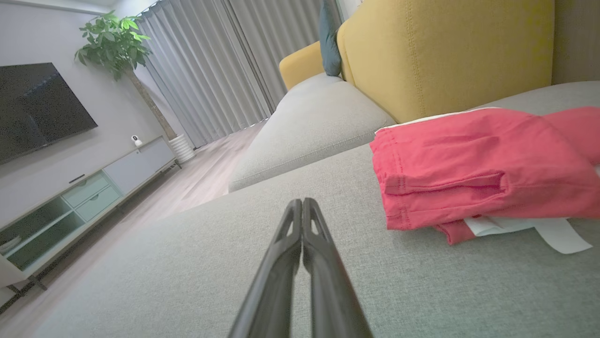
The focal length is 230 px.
Say which is more distant from the camera: the spot at pixel (522, 320) or the spot at pixel (182, 133). The spot at pixel (182, 133)
Where along the depth axis is the spot at pixel (558, 271), counting from the camera? Roughly 5.8 inches
I'm trying to tell which is farther from the camera, the spot at pixel (197, 37) or the spot at pixel (451, 232). The spot at pixel (197, 37)
